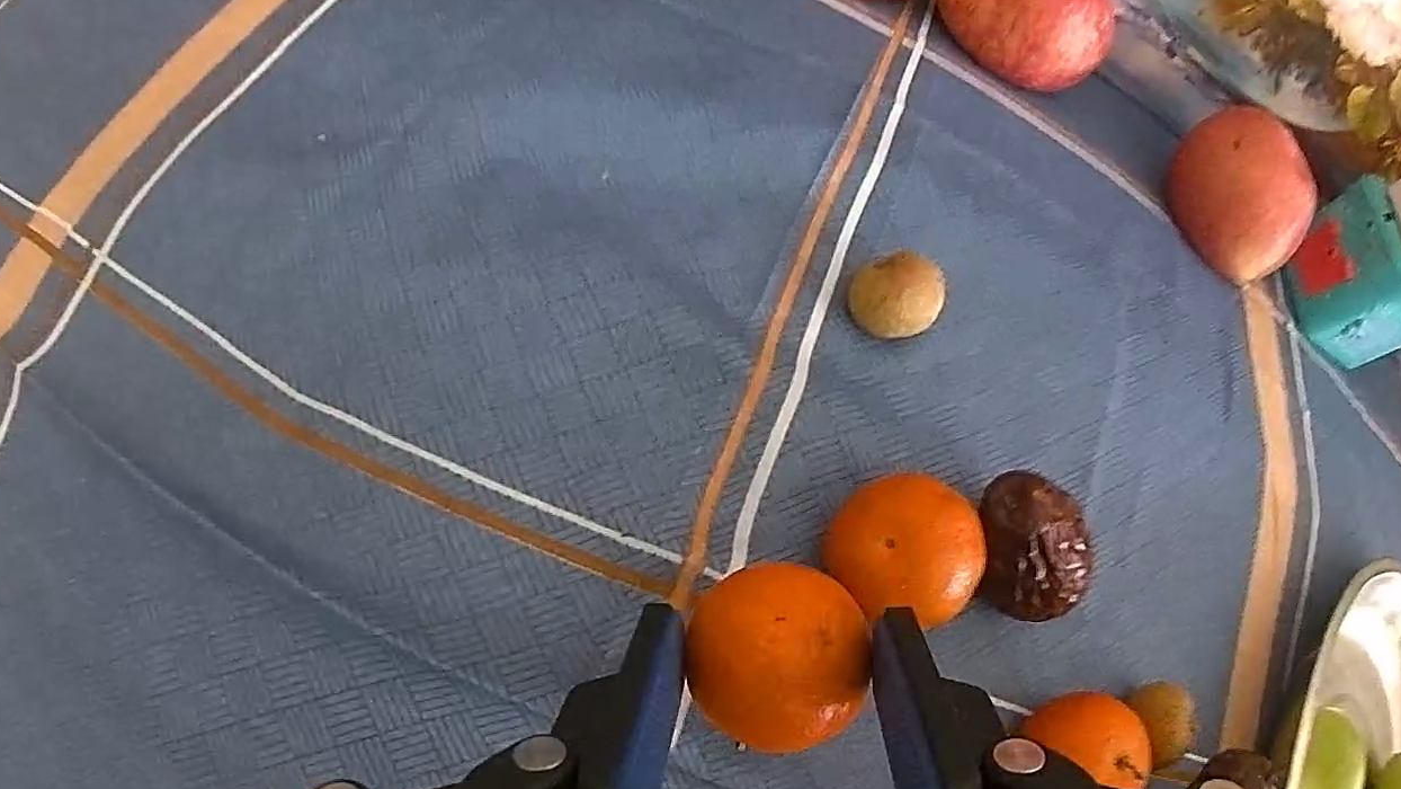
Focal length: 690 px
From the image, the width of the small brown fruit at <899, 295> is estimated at 0.028 m.
